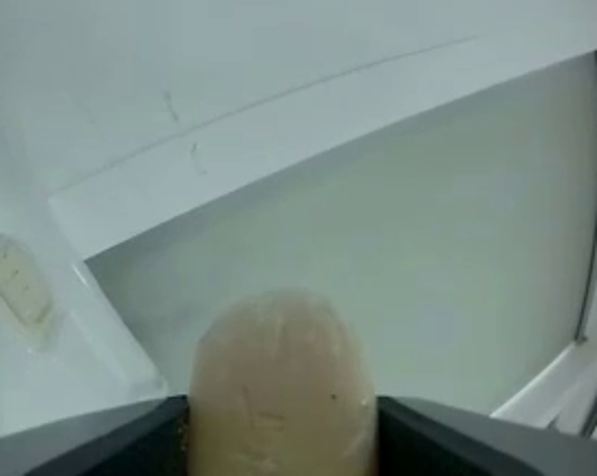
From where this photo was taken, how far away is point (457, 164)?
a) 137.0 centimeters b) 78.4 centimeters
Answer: b
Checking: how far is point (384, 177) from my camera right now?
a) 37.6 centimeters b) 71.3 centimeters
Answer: b
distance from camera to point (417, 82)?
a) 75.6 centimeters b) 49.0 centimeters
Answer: b
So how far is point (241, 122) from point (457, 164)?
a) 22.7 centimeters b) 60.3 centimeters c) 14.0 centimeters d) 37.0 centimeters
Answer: b
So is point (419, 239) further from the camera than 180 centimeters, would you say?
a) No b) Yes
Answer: a
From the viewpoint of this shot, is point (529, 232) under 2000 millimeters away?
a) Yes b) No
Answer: a
